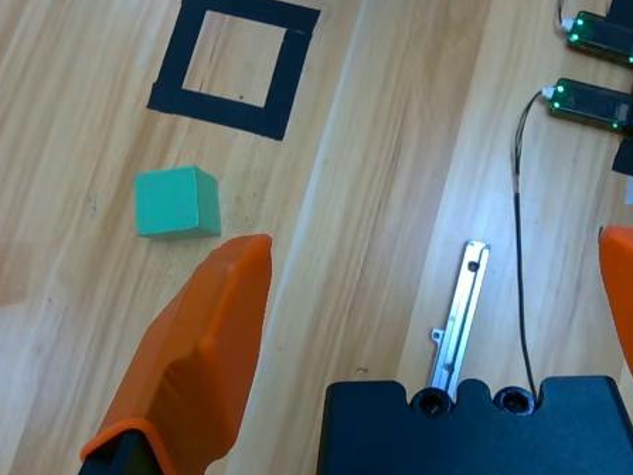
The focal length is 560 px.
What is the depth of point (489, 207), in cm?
38.0
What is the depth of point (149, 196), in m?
0.347
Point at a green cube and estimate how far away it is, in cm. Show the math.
Location: (177, 200)
Edge pixels: (136, 206), (217, 200)
Apparent size = sqrt((217 - 136)^2 + (206 - 200)^2) = 81 px
Actual size ≈ 5.0 cm
Distance from the camera = focal length * actual size / apparent size = 560 * 5.0 / 81 = 34.6 cm
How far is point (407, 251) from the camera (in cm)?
37.7
